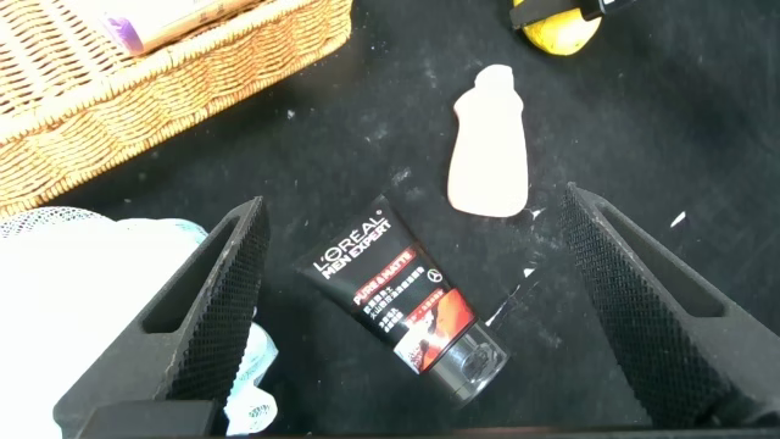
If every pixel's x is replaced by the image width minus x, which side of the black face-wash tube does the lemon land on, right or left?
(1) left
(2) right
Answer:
1
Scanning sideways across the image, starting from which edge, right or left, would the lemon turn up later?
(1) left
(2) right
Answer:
1
